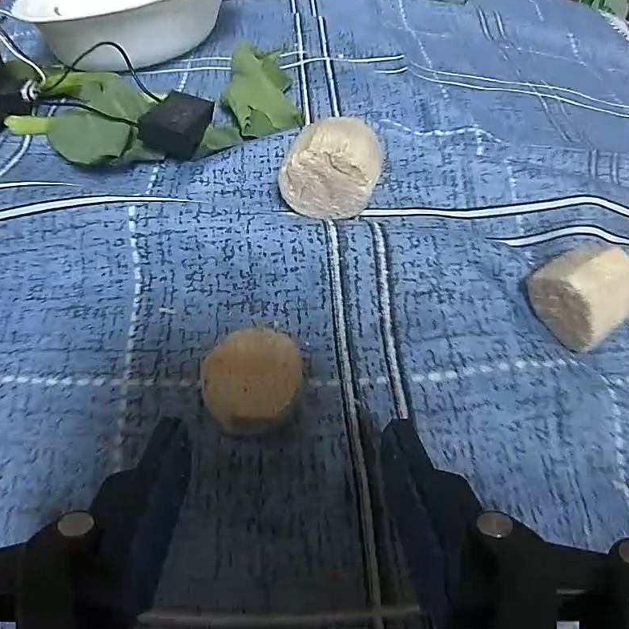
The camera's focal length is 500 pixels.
**Could you tell me the width of the rough tan round fruit at (252, 376)? In centimeters, please.**
2.8cm

**Compute the depth of the rough tan round fruit at (252, 376) in camera coordinates. In centimeters, please.**
13.3cm

